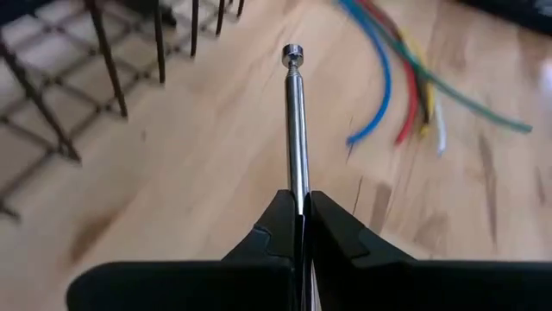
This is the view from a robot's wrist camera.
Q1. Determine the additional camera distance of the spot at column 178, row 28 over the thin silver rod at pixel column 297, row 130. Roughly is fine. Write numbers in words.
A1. Twelve centimetres

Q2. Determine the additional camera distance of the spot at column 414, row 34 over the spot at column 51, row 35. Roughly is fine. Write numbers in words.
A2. Nine centimetres

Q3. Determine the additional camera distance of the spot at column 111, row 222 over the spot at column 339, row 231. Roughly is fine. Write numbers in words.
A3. Seven centimetres

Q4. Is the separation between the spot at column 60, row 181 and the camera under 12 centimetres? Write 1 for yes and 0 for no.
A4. 0

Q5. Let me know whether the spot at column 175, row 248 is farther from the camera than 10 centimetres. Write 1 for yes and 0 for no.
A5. 1

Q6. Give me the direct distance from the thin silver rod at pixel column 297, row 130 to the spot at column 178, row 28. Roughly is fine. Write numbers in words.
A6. Eighteen centimetres

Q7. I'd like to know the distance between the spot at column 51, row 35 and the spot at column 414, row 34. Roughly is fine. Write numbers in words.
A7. Thirty-two centimetres

